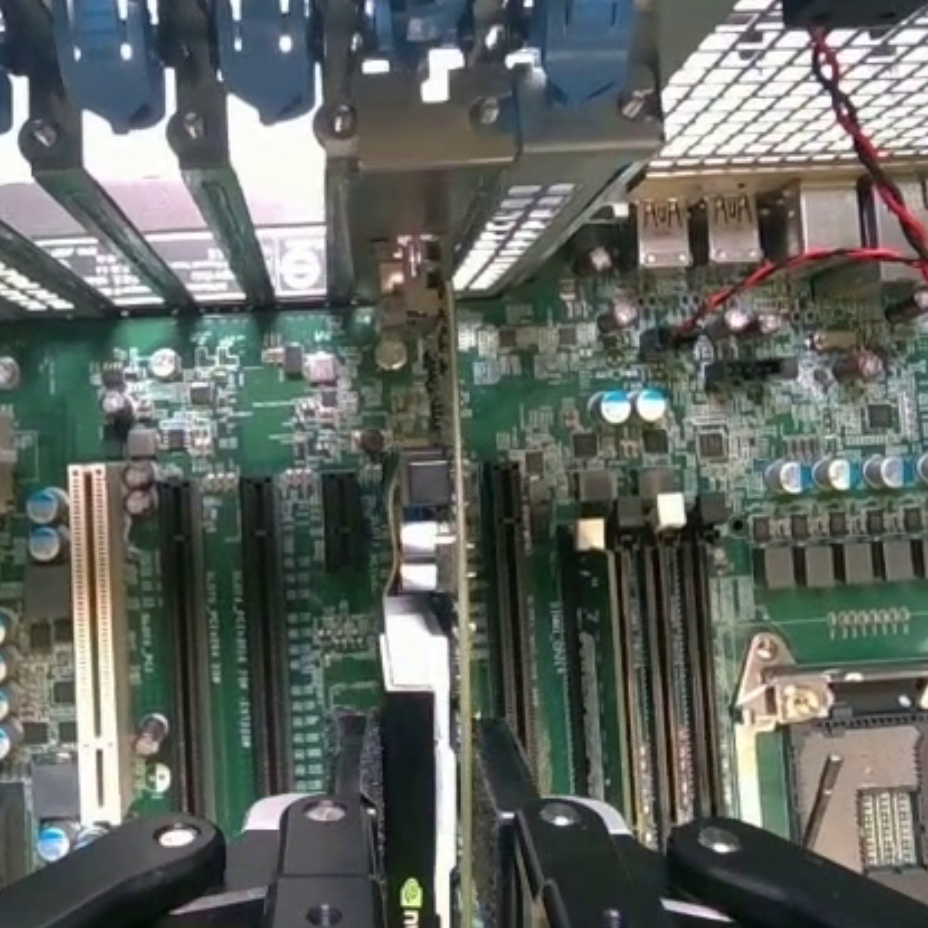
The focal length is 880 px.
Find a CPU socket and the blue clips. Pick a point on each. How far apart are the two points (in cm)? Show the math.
CPU socket: pixel (882, 781), depth: about 22.4 cm
Blue clips: pixel (110, 41), depth: about 10.8 cm
Offset in the image plane: about 21.8 cm
Depth offset = 22.4 - 10.8 = 11.6 cm
Total distance = sqrt(offset in the image plane^2 + depth offset^2) = sqrt(21.8^2 + 11.6^2) = 24.7 cm
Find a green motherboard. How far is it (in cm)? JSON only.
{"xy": [709, 421], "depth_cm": 23.1}
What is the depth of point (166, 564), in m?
0.224
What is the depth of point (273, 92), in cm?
11.3
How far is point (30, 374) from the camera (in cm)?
22.8
